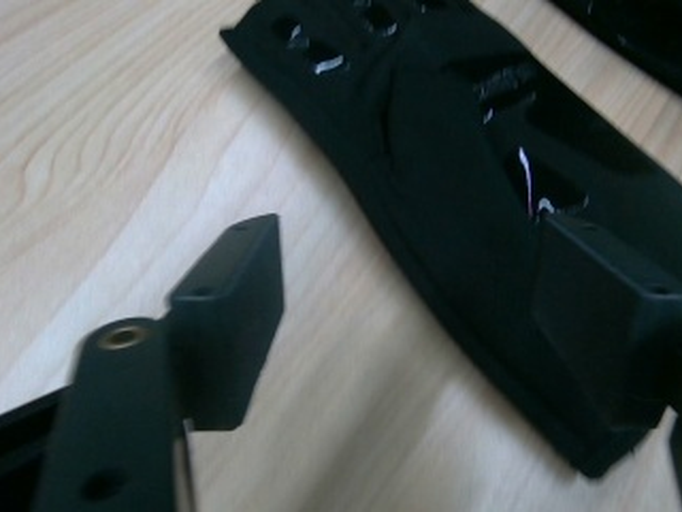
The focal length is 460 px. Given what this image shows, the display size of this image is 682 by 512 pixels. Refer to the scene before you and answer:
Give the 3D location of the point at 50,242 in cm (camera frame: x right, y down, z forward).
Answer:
(-8.5, -0.4, 14.2)

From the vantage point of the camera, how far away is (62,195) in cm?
14.9

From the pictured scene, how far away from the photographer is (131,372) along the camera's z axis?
2.54 inches

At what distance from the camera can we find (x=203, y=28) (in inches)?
7.15

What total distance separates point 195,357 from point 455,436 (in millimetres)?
79

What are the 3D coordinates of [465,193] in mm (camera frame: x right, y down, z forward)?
(38, -19, 139)

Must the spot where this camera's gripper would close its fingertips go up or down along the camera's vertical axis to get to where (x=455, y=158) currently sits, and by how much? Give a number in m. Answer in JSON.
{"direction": "up", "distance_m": 0.033}

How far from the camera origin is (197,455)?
0.120 meters

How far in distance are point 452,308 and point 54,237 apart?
0.119m

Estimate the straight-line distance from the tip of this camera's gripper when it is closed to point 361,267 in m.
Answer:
0.035

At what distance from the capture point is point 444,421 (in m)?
0.125

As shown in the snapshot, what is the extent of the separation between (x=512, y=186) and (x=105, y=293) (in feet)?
0.409

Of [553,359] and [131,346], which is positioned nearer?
[131,346]

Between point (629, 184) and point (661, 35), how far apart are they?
0.301 ft

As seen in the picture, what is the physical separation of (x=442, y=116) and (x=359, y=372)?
0.086 meters

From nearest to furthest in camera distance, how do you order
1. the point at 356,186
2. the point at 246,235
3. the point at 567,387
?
the point at 246,235 < the point at 567,387 < the point at 356,186

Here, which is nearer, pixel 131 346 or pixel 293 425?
pixel 131 346

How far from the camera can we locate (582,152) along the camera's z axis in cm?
14.9

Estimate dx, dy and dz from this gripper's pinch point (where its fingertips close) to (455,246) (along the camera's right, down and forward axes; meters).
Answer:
(0.014, -0.005, 0.024)

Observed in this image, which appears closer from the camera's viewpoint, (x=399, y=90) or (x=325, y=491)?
(x=325, y=491)

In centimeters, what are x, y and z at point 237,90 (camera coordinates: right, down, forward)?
(-3.7, -5.9, 17.0)

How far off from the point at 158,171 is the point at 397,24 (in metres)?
0.097

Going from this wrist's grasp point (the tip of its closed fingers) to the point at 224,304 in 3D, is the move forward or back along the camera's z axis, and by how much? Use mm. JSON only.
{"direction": "back", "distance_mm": 37}

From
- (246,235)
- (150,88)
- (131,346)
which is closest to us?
(131,346)

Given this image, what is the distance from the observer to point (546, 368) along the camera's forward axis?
0.120 metres

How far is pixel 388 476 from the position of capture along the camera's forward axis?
4.68 inches

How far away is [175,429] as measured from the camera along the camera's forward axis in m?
0.057
